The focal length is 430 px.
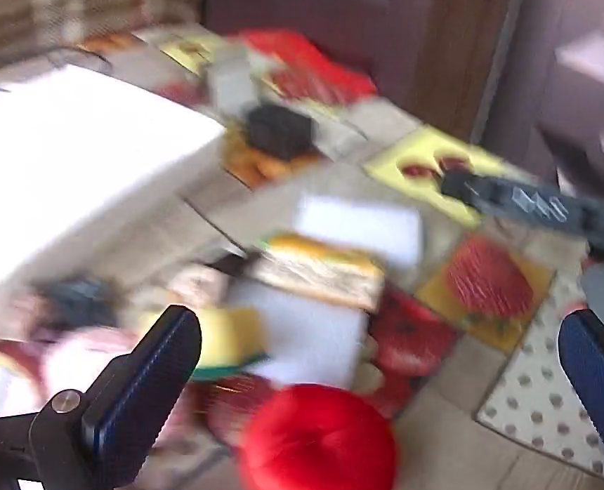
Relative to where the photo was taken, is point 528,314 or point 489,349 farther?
point 528,314

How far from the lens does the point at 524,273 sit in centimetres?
31.8

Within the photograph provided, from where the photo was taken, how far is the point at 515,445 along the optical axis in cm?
20.0

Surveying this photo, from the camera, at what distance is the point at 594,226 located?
0.524ft

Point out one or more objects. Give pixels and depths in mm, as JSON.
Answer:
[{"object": "yellow-topped sponge", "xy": [319, 270], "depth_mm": 257}, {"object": "yellow-green sponge", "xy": [234, 340], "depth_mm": 199}, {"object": "red round cushion", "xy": [319, 456], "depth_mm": 170}]

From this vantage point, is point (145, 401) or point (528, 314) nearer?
point (145, 401)

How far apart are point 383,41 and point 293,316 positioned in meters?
0.666

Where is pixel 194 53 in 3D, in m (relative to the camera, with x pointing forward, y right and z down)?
(0.611, -0.175, -0.287)

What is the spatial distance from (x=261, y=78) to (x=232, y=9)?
15.75 inches

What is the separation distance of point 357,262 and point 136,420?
0.624 ft

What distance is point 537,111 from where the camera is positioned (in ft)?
1.955

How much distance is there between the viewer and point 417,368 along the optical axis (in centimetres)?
24.5

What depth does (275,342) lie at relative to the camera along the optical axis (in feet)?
0.767

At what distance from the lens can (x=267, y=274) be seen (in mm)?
259

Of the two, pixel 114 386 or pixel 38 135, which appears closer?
pixel 114 386

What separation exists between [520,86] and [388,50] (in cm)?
26.4

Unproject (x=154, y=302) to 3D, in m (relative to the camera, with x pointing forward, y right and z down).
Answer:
(0.263, -0.094, 0.038)

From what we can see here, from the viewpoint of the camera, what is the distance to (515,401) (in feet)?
0.740
